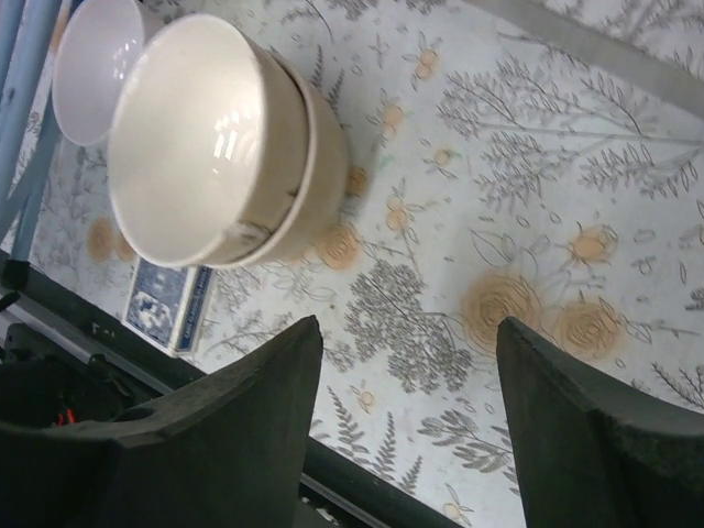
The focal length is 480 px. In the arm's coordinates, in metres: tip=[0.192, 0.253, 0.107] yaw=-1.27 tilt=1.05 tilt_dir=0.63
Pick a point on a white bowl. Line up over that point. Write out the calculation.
White bowl: pixel (209, 127)
Going straight down, the gripper lands at: (506, 321)
Offset right in the image ≈ -0.161 m
Offset up in the image ≈ 0.114 m
Image right, in the arm's axes = (cos(yaw), sin(yaw)) = (cos(-1.27), sin(-1.27)) = (0.296, -0.955)
Image up, in the arm's axes = (-sin(yaw), cos(yaw)) = (0.955, 0.296)
Move = offset right · image right + offset up · image up = -0.161 · (0.296, -0.955) + 0.114 · (0.955, 0.296) = (0.061, 0.187) m
New position = tip + move = (0.192, 0.253) + (0.061, 0.187) = (0.253, 0.440) m
Length of the move = √(0.061² + 0.187²) = 0.197 m
Already lined up (within 0.02 m)? 0.197 ≥ 0.02, so no
